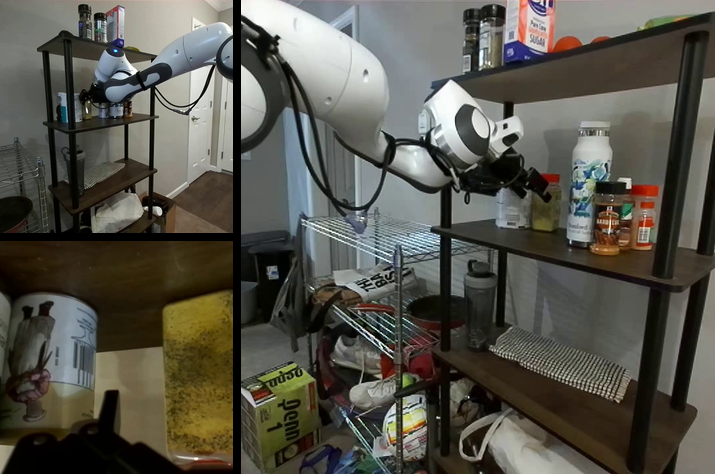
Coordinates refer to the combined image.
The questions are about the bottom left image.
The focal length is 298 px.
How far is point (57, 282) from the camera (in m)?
0.202
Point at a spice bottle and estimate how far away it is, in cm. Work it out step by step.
Location: (205, 365)
Endpoints: (195, 297), (214, 460)
Apparent span = sqrt((214 - 195)^2 + (460 - 297)^2) = 164 px
True span: about 11.2 cm
Depth = focal length * true span / apparent span = 298 * 11.2 / 164 = 20.4 cm
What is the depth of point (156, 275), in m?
0.196
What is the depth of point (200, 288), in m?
0.211
